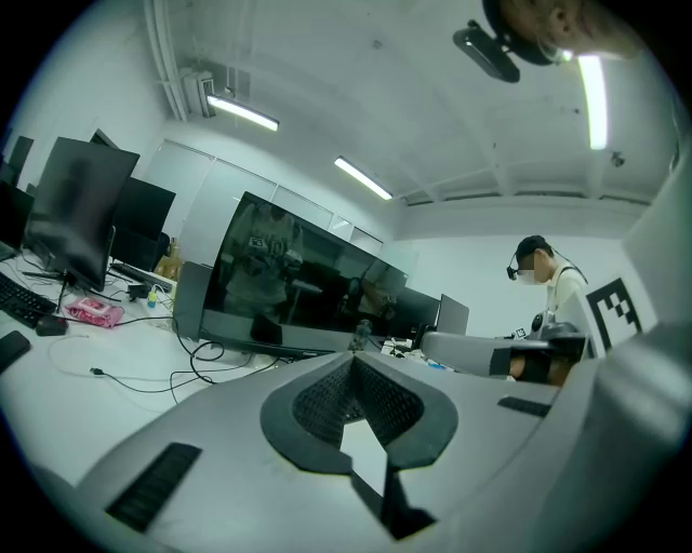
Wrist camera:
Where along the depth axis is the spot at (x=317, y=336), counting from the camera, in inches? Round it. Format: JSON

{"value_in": 18}

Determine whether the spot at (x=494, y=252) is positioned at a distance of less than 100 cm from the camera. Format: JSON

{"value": false}

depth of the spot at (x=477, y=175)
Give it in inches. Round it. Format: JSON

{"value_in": 87}

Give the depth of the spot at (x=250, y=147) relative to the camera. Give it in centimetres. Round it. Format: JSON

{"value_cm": 213}

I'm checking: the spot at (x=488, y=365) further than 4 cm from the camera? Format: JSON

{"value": true}

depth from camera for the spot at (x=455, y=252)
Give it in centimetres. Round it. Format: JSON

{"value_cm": 268}

